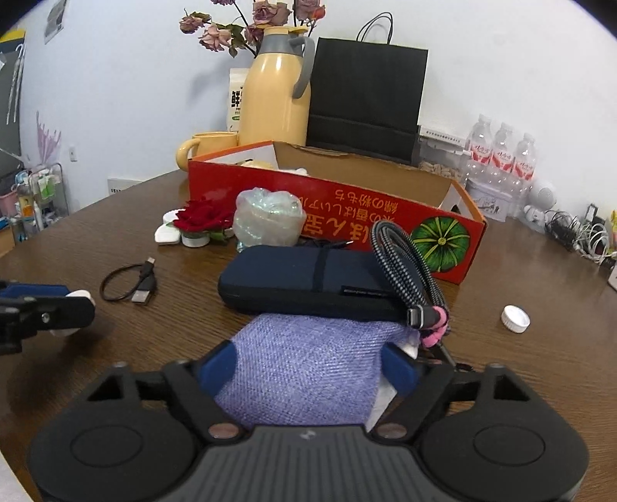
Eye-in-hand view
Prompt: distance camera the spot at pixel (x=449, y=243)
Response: Looking through the camera, the spot at pixel (x=449, y=243) is about 9.6 in away.

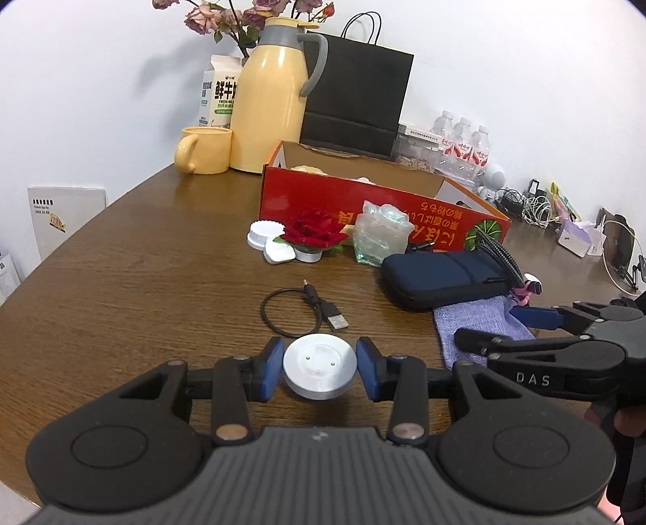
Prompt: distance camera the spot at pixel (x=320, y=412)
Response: Looking through the camera, the spot at pixel (x=320, y=412) is about 6.0 in away.

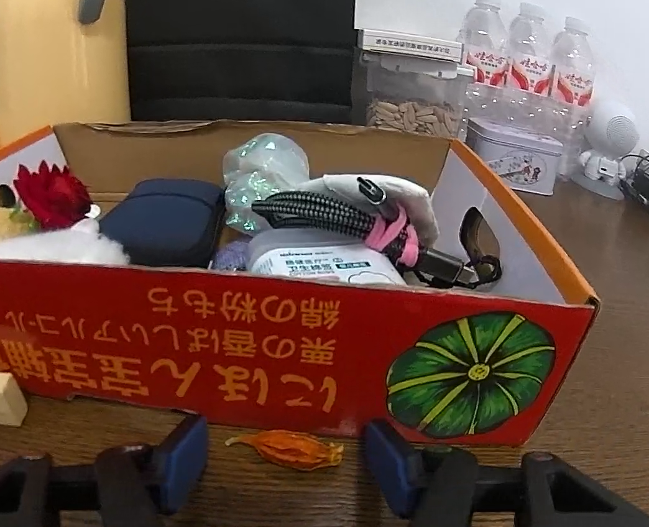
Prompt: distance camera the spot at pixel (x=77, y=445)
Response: Looking through the camera, the spot at pixel (x=77, y=445) is about 5.8 in away.

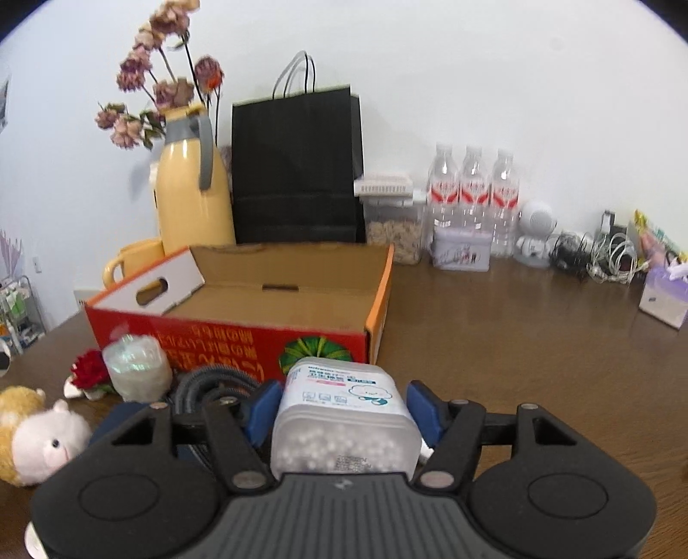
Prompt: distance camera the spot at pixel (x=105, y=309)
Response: Looking through the camera, the spot at pixel (x=105, y=309) is about 10.4 in away.

